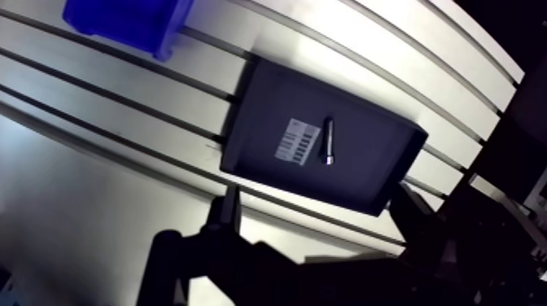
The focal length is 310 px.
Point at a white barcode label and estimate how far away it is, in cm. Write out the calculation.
Location: (300, 134)
Opposite edges: (288, 161), (306, 123)
Apparent size = √((306 − 288)² + (161 − 123)²) = 42 px
Real size ≈ 4.9 cm
Depth = focal length × real size / apparent size = 310 × 4.9 / 42 = 36.2 cm
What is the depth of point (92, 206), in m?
0.383
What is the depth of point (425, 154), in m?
0.369
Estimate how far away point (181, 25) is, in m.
0.276
